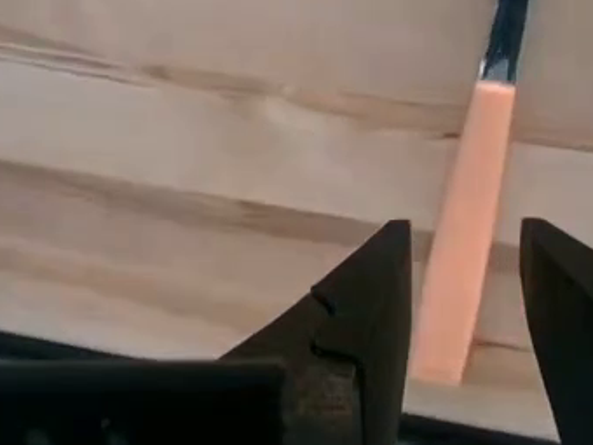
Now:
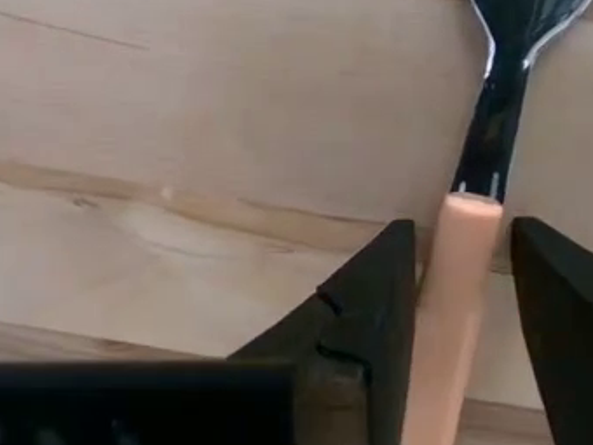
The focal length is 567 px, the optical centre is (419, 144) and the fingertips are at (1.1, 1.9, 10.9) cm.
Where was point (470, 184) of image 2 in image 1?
[493, 73]
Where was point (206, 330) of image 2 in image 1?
[324, 191]
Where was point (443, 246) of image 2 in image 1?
[478, 118]
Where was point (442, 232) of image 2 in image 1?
[477, 108]
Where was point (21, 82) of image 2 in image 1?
[189, 10]
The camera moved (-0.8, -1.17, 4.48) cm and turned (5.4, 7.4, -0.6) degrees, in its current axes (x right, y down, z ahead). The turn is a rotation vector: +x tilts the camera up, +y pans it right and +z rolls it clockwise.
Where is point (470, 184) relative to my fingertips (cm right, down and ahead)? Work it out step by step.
Same point in image 1: (493, 73)
Lens distortion: small
Without the rotation = (493, 73) rotated by (-5.4, -7.4, 0.6) degrees = (419, 128)
Disparity in y = 128 - 184 = -56 px
Pixels from centre = 128 - 144 = -16 px
Depth = (focal length * move down - pixels from centre * move ahead) / disparity = (567 * (-1.17) - (-16) * 4.48) / (-56) = (-663.39 - (-71.68)) / (-56) = -591.71 / (-56) = 10.6 cm
Right of the camera = (x - centre x) * depth / focal length = (470 - 419) * 10.6 / 567 = 1.0 cm
Down from the camera = (y - centre y) * depth / focal length = (184 - 144) * 10.6 / 567 = 0.7 cm
From the fingertips = (right, down, depth) - fingertips = (1.0, 0.7, 10.6) - (1.1, 1.9, 10.9) = (-0.1, -1.2, -0.3) cm
Between the fingers? maybe
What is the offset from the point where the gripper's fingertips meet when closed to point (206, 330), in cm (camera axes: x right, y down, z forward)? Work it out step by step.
Same point in image 1: (324, 191)
Lens distortion: small
Without the rotation = (324, 191) rotated by (-5.4, -7.4, 0.6) degrees = (244, 246)
Disparity in y = 246 - 330 = -84 px
Pixels from centre = 246 - 144 = 102 px
Depth = (focal length * move down - pixels from centre * move ahead) / disparity = (567 * (-1.17) - 102 * 4.48) / (-84) = (-663.39 - 456.96) / (-84) = -1120.35 / (-84) = 13.3 cm
Right of the camera = (x - centre x) * depth / focal length = (206 - 419) * 13.3 / 567 = -5.0 cm
Down from the camera = (y - centre y) * depth / focal length = (330 - 144) * 13.3 / 567 = 4.4 cm
From the fingertips = (right, down, depth) - fingertips = (-5.0, 4.4, 13.3) - (1.1, 1.9, 10.9) = (-6.1, 2.5, 2.4) cm
Between the fingers? no
